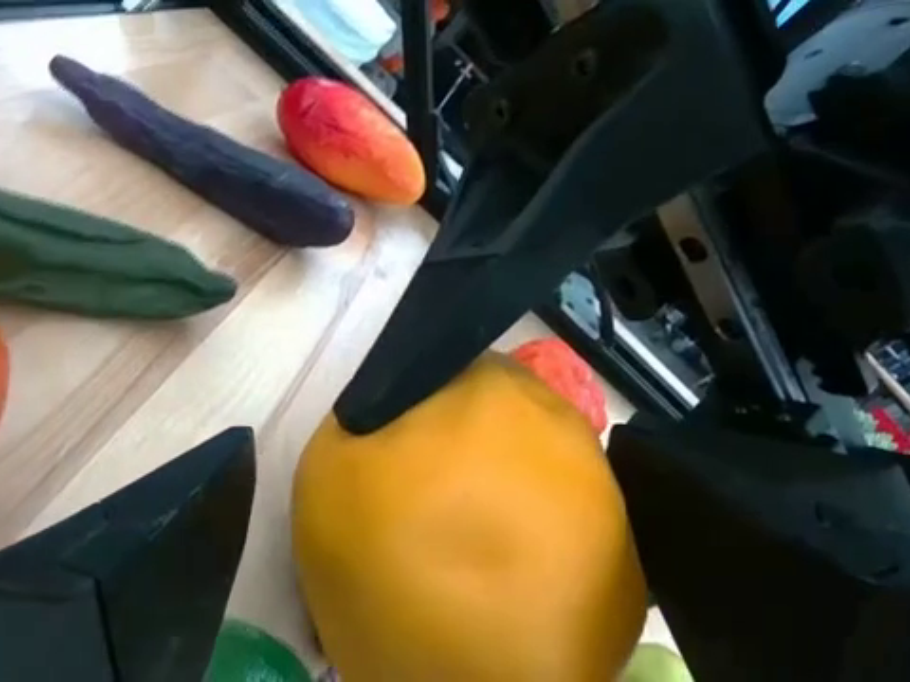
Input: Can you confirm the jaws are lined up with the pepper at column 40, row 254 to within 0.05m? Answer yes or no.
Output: no
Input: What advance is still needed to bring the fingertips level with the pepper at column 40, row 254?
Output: Depth-wise, along the approach, the pepper at column 40, row 254 lies in front of the fingers by 0.105m.
